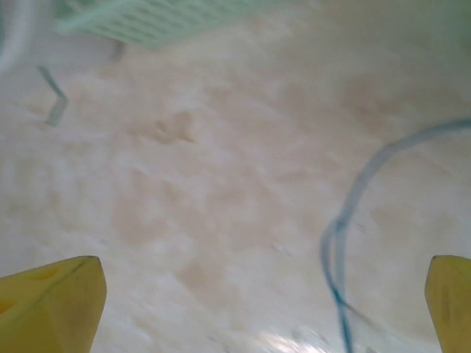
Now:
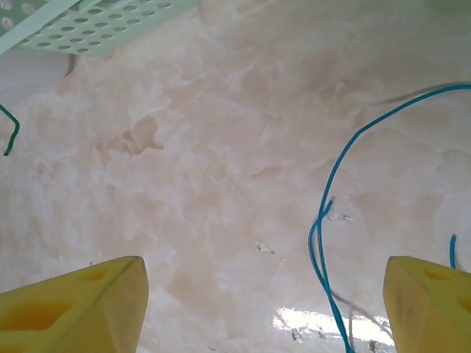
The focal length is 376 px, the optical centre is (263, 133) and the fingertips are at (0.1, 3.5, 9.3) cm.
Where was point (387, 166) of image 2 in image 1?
[409, 185]
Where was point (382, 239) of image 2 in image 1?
[394, 253]
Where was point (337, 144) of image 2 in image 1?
[365, 159]
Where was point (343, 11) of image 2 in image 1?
[385, 40]
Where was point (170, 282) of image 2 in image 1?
[180, 269]
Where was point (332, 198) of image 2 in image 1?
[352, 208]
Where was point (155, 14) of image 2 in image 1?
[212, 17]
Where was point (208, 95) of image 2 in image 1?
[247, 99]
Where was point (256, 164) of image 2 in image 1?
[283, 168]
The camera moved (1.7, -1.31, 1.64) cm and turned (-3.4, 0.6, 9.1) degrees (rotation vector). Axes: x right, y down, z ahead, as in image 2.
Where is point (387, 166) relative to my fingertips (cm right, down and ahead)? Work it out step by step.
Match in image 1: (409, 185)
Lens distortion: small
Corrected for the turn = (409, 185) rotated by (3.4, -0.6, -9.1) degrees = (408, 139)
Disparity in y = 139 - 166 = -27 px
Pixels from centre = 139 - 133 = 6 px
Depth = (focal length × move down - pixels from centre × move ahead) / disparity = (376 × (-1.31) - 6 × 1.64) / (-27) = (-492.56 - 9.84) / (-27) = -502.4 / (-27) = 18.6 cm
Right of the camera = (x - centre x) × depth / focal length = (387 - 263) × 18.6 / 376 = 6.1 cm
Down from the camera = (y - centre y) × depth / focal length = (166 - 133) × 18.6 / 376 = 1.6 cm
Offset = (right, down, depth) - fingertips = (6.1, 1.6, 18.6) - (0.1, 3.5, 9.3) = (6.0, -1.9, 9.3) cm
Between the fingers? no
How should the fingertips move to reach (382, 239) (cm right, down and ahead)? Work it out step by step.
Match in image 1: (394, 253)
Lens distortion: small
Corrected for the turn = (394, 253) rotated by (3.4, -0.6, -9.1) degrees = (403, 207)
Disparity in y = 207 - 239 = -32 px
Pixels from centre = 207 - 133 = 74 px
Depth = (focal length × move down - pixels from centre × move ahead) / disparity = (376 × (-1.31) - 74 × 1.64) / (-32) = (-492.56 - 121.36) / (-32) = -613.92 / (-32) = 19.2 cm
Right of the camera = (x - centre x) × depth / focal length = (382 - 263) × 19.2 / 376 = 6.1 cm
Down from the camera = (y - centre y) × depth / focal length = (239 - 133) × 19.2 / 376 = 5.4 cm
Offset = (right, down, depth) - fingertips = (6.1, 5.4, 19.2) - (0.1, 3.5, 9.3) = (6.0, 1.9, 9.9) cm
Between the fingers? no
